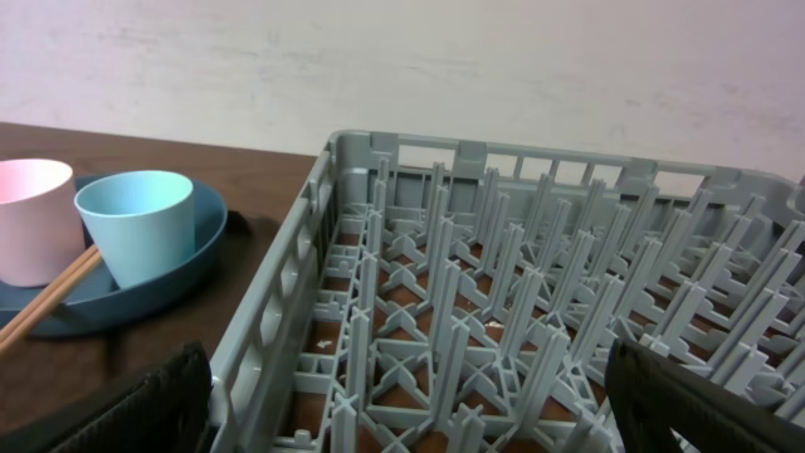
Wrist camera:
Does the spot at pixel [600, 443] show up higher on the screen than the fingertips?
no
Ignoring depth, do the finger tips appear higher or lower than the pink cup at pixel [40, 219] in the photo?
lower
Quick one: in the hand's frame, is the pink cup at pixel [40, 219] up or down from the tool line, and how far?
down 4.6 cm
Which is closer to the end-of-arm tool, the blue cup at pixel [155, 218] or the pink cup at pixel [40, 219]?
the blue cup
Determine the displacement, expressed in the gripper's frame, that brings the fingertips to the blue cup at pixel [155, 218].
left 16.9 cm, then down 4.1 cm, then forward 18.4 cm
